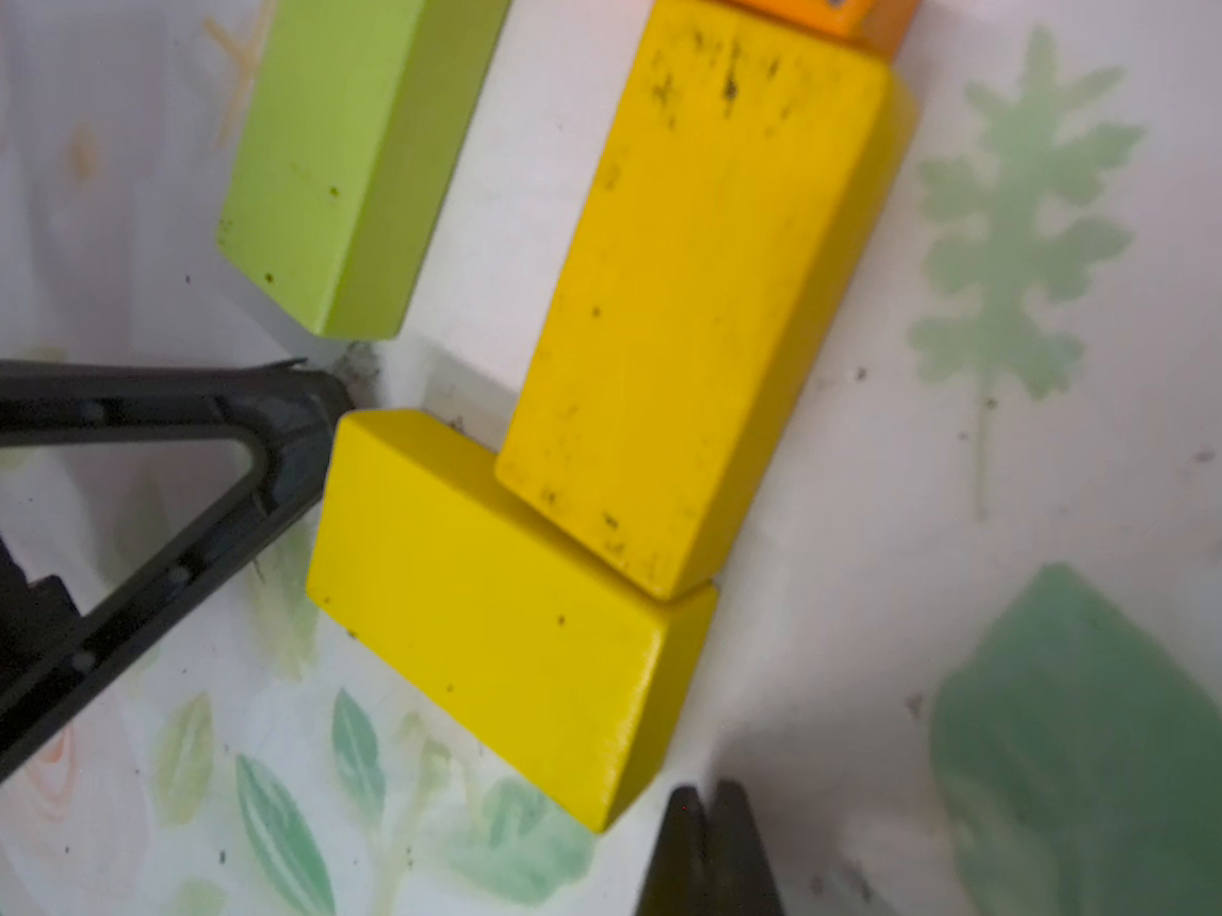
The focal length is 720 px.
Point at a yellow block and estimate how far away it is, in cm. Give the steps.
Pixel: (761, 130)
Edge pixels: (594, 550), (798, 31)
Span in the image = √((798 - 594)² + (550 - 31)²) = 558 px
Actual span ≈ 5.9 cm
Distance from the camera = focal length · actual span / span in the image = 720 · 5.9 / 558 = 7.6 cm
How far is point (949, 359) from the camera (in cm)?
8.1
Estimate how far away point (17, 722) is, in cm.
10.4
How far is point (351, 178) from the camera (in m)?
0.102
